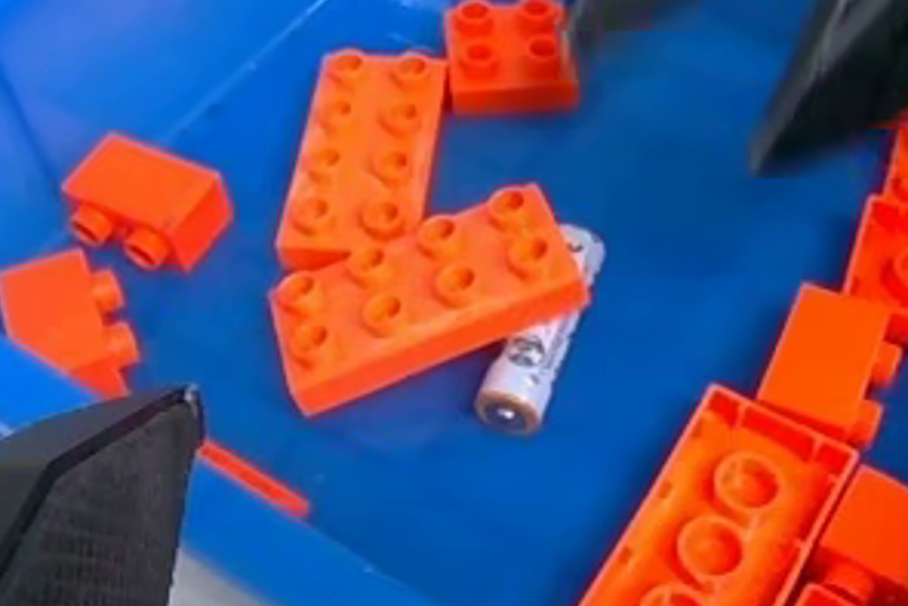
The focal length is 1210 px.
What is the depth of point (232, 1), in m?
0.281
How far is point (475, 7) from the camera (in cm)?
28.9
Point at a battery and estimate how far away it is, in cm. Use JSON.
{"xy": [515, 395], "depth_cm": 22.6}
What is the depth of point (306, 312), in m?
0.236
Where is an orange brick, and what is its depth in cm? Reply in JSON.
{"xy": [487, 272], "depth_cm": 23.4}
